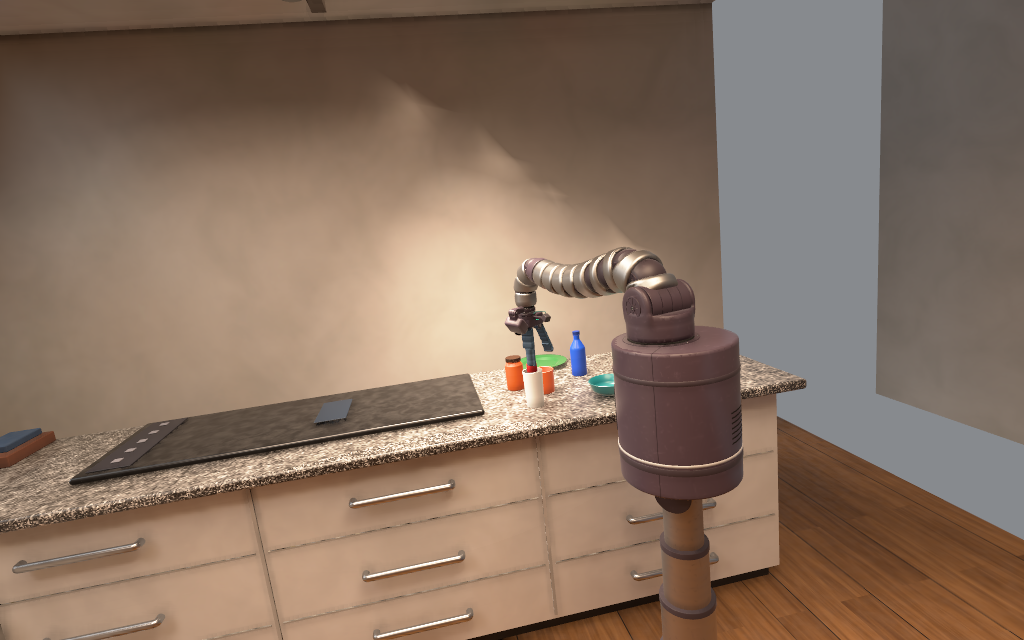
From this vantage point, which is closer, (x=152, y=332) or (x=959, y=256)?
(x=152, y=332)

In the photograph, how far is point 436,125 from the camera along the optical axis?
2.64m

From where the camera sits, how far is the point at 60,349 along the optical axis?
2494mm

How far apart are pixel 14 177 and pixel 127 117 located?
1.815 feet

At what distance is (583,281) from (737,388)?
48.6cm

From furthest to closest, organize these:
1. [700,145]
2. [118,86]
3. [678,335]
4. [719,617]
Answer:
[700,145], [118,86], [719,617], [678,335]

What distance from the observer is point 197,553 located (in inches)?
69.82

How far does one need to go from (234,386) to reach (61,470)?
32.32 inches

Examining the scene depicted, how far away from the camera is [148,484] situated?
66.94 inches

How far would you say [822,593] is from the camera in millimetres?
2124

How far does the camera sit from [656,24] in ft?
9.06

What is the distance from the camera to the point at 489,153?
271.1 centimetres

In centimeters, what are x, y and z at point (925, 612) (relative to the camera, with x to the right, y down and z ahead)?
(155.1, 109.7, 197.6)

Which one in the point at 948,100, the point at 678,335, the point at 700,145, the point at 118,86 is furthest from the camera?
the point at 948,100

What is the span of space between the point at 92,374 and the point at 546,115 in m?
2.57

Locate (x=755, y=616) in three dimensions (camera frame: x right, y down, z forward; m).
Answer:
(0.946, 1.152, 2.046)

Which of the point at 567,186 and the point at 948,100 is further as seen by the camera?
the point at 948,100

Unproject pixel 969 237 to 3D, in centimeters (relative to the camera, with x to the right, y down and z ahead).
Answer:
(279.6, -50.4, 321.9)

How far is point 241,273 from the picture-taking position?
2.59m

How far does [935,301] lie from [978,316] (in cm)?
28.2

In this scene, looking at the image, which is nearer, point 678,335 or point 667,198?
point 678,335

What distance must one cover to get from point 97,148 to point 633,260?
8.299 ft

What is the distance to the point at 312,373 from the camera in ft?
8.94
